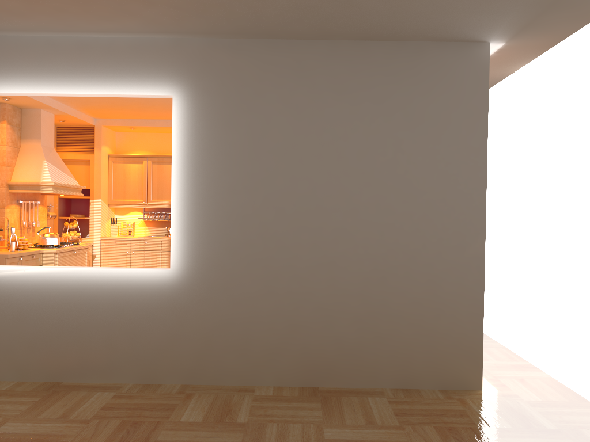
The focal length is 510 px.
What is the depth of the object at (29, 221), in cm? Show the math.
Opposite edges: (31, 201), (30, 226)
Real size ≈ 31.8 cm
Size in pixels = sqrt((31 - 30)^2 + (226 - 201)^2) = 25 px
Distance = focal length * real size / size in pixels = 510 * 31.8 / 25 = 648.7 cm
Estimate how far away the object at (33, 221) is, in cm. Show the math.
Opposite edges: (34, 201), (33, 227)
Real size ≈ 32.9 cm
Size in pixels = sqrt((34 - 33)^2 + (227 - 201)^2) = 26 px
Distance = focal length * real size / size in pixels = 510 * 32.9 / 26 = 645.3 cm
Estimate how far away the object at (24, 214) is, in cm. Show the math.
Opposite edges: (24, 201), (24, 227)
Real size ≈ 32.1 cm
Size in pixels = 227 - 201 = 26 px
Distance = focal length * real size / size in pixels = 510 * 32.1 / 26 = 629.7 cm
